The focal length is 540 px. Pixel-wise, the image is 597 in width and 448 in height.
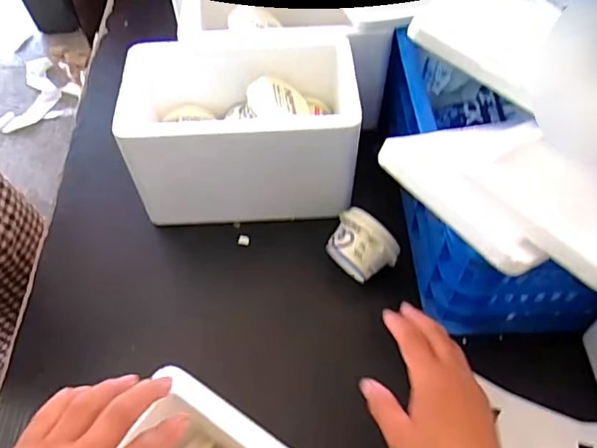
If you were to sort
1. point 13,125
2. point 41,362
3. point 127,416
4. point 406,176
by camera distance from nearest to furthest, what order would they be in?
point 127,416 → point 406,176 → point 41,362 → point 13,125

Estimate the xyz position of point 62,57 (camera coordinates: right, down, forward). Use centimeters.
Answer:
(-99.3, -69.8, 221.3)

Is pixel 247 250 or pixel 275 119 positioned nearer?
pixel 275 119

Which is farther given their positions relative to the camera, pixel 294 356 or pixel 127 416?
pixel 294 356

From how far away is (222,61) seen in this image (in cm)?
72.7

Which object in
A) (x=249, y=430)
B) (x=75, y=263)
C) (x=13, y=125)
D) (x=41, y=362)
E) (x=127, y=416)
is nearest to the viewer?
(x=127, y=416)

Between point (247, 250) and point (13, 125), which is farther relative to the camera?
point (13, 125)

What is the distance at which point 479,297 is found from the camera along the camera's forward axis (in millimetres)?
572

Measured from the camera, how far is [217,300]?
26.97 inches

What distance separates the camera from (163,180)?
66.7 centimetres

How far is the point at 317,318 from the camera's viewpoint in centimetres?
67.3

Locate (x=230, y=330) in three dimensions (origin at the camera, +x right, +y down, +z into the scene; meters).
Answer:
(-0.086, 0.134, 0.670)

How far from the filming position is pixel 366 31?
26.73 inches

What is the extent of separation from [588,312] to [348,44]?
1.397ft

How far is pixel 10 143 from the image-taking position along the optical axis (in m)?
1.94

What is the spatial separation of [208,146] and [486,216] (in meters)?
0.34

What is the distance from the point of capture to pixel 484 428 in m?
0.39

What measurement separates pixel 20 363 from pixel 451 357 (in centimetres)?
49.9

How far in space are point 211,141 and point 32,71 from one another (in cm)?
182.7

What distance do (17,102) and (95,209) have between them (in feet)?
5.22

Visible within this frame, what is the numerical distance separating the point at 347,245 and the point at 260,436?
283 millimetres

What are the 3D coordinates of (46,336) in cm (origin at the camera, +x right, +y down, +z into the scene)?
(-31.0, 13.8, 64.6)

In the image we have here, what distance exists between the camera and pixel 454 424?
0.39m
